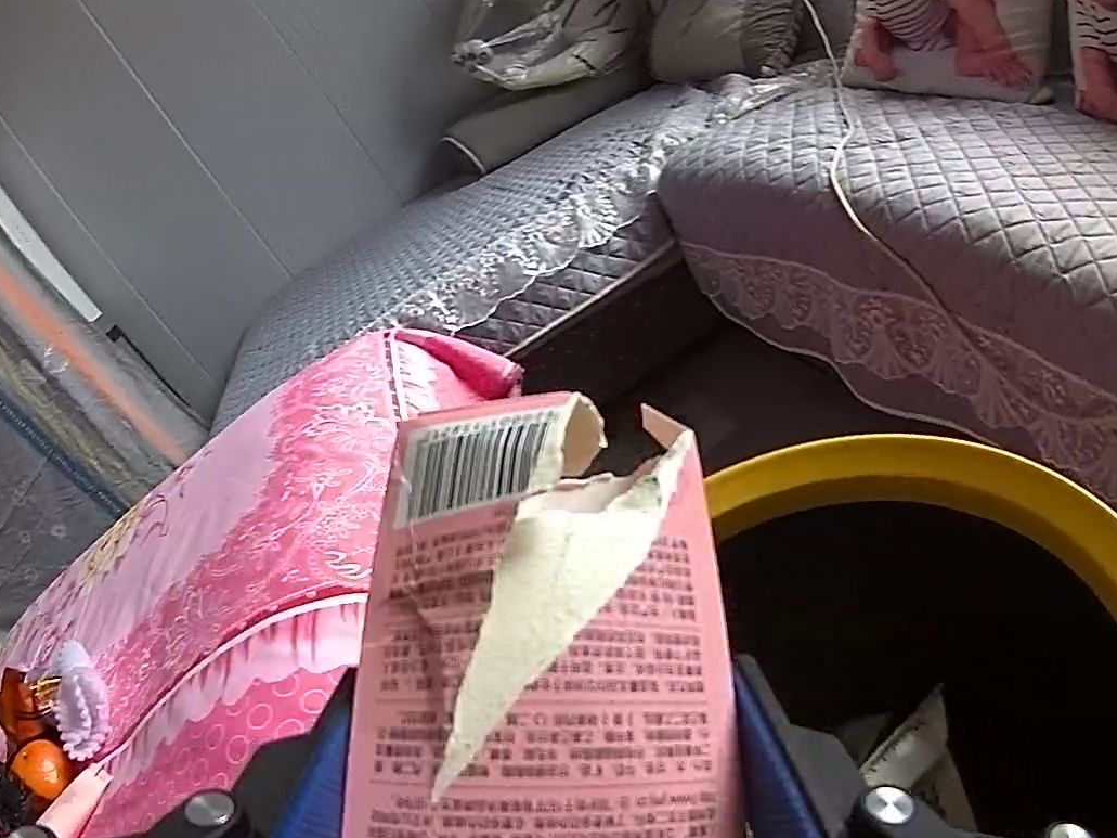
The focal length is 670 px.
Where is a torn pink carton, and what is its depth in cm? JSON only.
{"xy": [544, 802], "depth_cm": 8.9}
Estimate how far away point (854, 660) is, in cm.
28.8
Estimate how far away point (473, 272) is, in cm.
104.2
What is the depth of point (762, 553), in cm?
28.1
